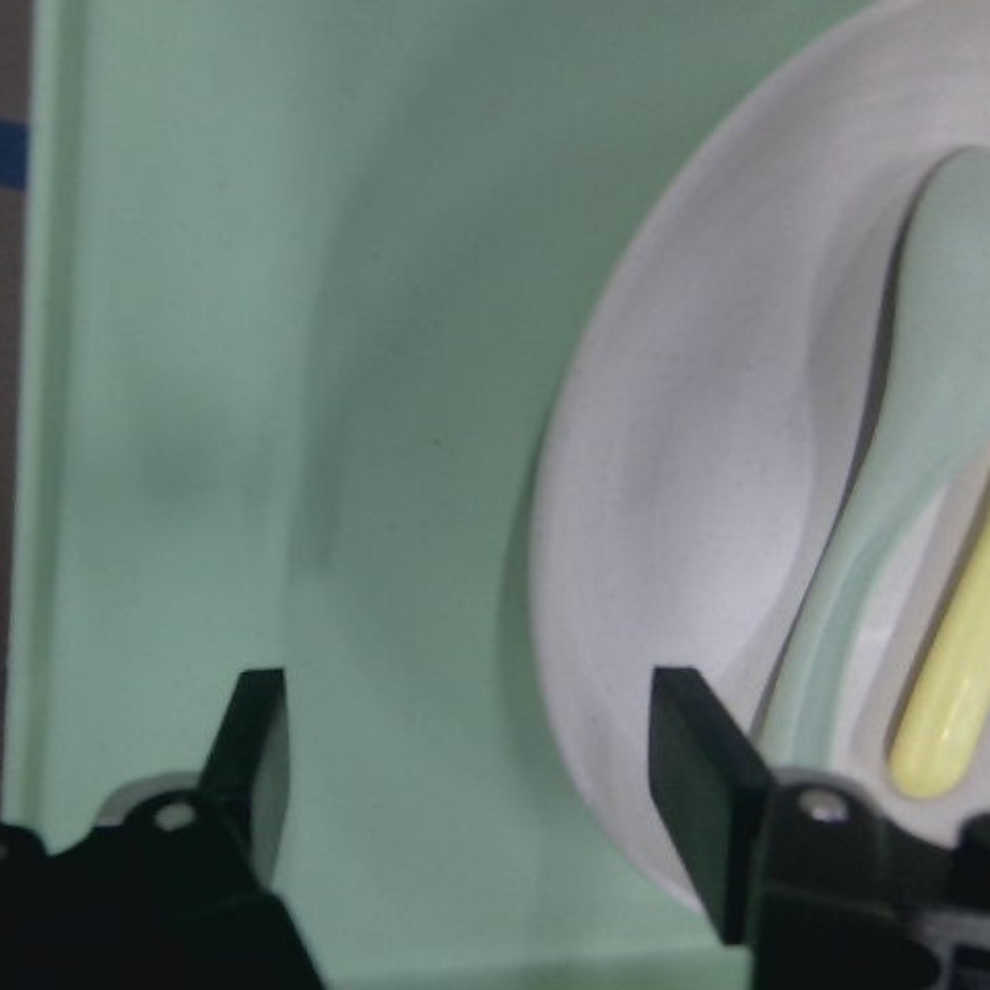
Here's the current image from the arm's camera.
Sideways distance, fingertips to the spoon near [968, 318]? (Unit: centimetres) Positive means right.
10.1
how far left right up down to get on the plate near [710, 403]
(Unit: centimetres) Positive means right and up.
(5.2, 4.7)
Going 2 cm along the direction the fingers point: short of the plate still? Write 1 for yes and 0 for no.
1
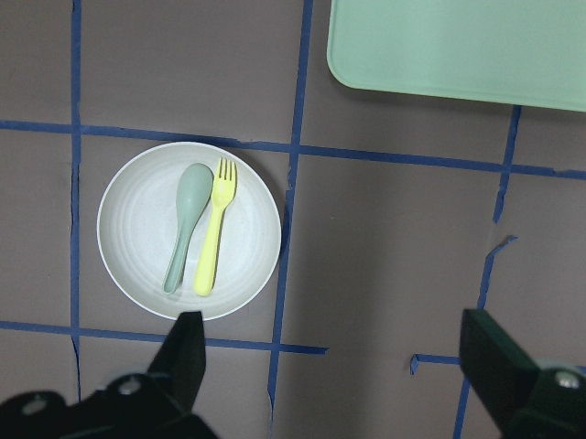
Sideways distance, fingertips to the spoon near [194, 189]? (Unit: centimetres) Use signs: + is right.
-13.6
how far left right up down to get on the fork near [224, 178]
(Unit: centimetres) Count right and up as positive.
(-10.1, 1.7)
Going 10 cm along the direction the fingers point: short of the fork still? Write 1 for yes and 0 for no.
1
